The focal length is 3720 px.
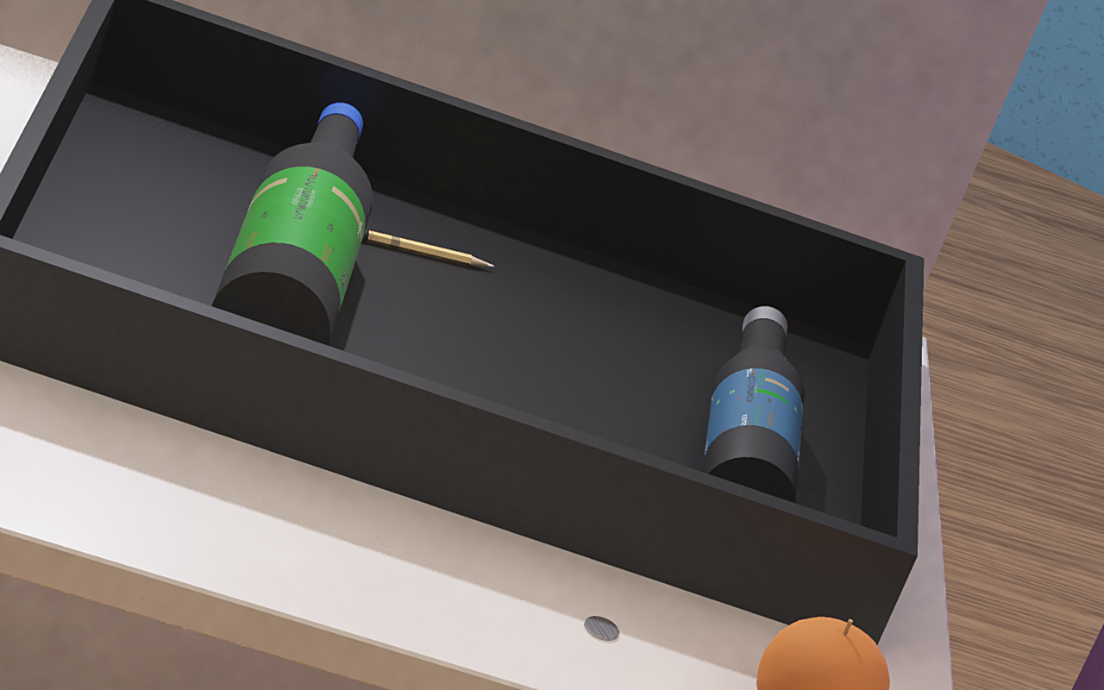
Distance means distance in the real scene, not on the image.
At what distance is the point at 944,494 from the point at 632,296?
128.3 centimetres

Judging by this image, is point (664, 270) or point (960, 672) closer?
point (664, 270)

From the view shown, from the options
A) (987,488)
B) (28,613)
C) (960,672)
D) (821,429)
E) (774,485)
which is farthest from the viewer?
(987,488)

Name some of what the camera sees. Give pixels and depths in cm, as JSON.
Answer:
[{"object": "bottle", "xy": [757, 411], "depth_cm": 235.7}, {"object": "pencil", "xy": [423, 249], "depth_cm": 251.2}]

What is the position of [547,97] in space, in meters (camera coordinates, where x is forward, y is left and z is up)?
(2.718, 0.003, 0.181)

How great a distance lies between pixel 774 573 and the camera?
2257mm

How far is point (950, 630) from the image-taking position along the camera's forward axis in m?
3.56

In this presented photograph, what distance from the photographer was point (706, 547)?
2.25 meters

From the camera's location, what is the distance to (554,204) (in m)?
2.59

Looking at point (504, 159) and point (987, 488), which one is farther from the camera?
point (987, 488)

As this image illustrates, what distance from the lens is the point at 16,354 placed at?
2237 mm

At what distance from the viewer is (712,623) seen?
7.376 feet

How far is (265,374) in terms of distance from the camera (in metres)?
2.23

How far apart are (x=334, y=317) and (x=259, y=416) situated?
9.7 cm

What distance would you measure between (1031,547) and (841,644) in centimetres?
164.3

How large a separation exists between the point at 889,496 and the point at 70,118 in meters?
0.61

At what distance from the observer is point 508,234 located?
2.58 meters

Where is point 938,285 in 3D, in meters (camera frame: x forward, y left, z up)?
(4.188, -0.436, 0.068)
